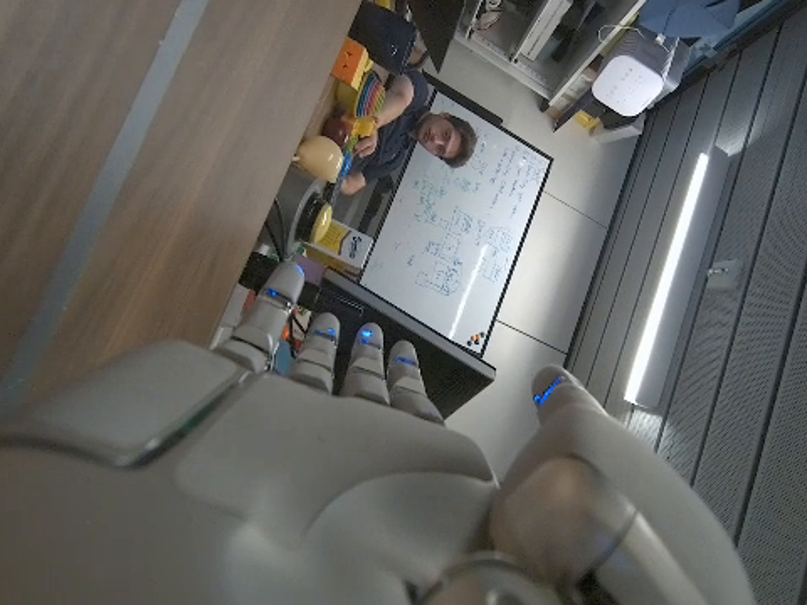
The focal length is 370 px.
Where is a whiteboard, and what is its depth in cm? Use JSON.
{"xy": [461, 209], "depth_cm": 202.5}
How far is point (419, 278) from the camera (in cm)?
197.4
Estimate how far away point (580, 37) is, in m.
1.976
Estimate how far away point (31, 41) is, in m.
0.132
